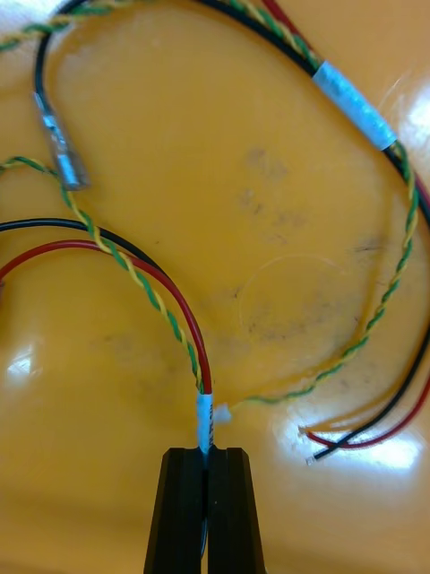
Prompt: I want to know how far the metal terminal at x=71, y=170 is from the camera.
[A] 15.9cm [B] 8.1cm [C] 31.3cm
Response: [B]

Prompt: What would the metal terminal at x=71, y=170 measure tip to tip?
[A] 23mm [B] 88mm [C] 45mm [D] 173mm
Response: [A]

